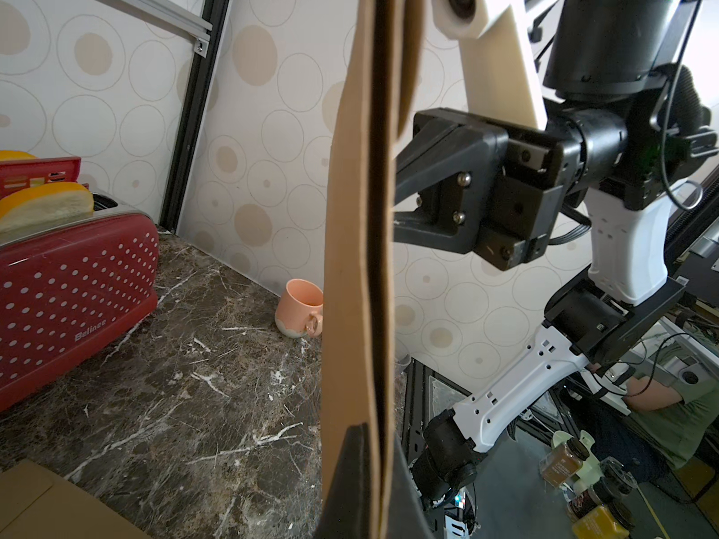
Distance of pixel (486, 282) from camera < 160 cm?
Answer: yes
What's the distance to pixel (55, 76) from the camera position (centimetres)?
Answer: about 46.8 cm
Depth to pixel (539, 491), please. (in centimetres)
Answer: about 62.9 cm
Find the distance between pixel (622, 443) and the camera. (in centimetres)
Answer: about 123.5 cm
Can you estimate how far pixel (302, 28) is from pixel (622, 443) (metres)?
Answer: about 1.794 m
